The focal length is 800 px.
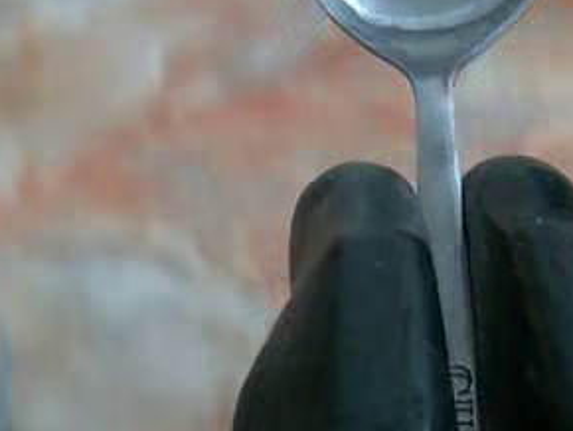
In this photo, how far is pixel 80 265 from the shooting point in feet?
0.792

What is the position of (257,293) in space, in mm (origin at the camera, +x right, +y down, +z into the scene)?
(-8, 23, 233)

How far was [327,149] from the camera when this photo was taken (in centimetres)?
29.7

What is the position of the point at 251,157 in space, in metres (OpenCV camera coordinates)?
(-0.013, -0.021, 0.291)

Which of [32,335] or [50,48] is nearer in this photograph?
[32,335]

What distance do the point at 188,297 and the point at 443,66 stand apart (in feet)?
0.444

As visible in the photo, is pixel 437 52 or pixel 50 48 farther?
pixel 50 48

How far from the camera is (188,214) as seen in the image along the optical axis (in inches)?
10.36

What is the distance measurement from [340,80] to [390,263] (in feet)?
0.913

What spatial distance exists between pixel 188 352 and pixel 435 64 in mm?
126

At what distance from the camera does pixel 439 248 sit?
0.090 m

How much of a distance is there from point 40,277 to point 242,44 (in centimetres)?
16.8

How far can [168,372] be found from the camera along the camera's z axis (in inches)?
8.25

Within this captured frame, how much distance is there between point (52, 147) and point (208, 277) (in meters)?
0.093

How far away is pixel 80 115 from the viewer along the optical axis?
31.2 centimetres

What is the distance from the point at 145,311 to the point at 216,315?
0.020 meters

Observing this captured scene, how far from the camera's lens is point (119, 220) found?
0.259 m

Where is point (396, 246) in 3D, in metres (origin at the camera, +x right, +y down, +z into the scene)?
(0.010, 0.003, 0.072)

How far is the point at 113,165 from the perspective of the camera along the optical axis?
0.285 m

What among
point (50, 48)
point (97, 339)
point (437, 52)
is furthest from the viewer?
point (50, 48)

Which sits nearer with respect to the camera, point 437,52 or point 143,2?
point 437,52

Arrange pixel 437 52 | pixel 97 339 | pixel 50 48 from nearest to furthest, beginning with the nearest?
pixel 437 52
pixel 97 339
pixel 50 48

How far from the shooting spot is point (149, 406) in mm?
201
